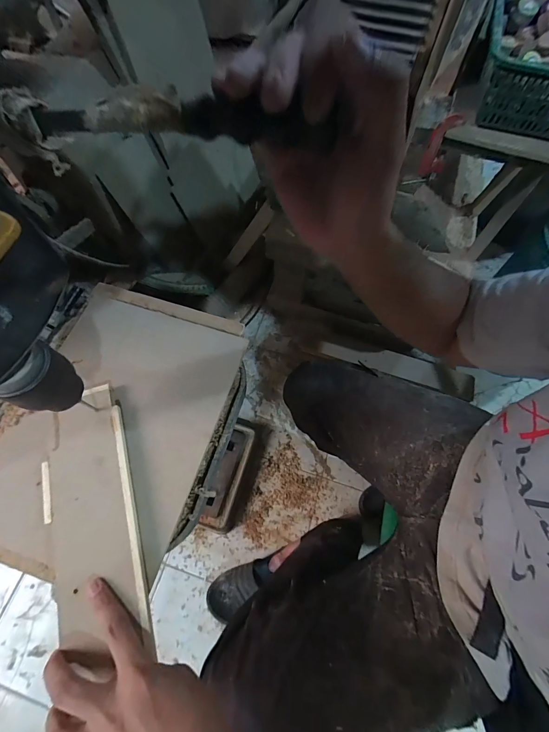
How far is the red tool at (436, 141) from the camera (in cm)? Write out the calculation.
Edges: (454, 113), (424, 178)
Actual span parallel to the image plane ≈ 10.1 cm
Span in pixels = √((454 - 424)² + (178 - 113)²) = 72 px
Focal length ≈ 320 px
Depth = focal length · actual span / span in pixels = 320 · 10.1 / 72 = 44.9 cm
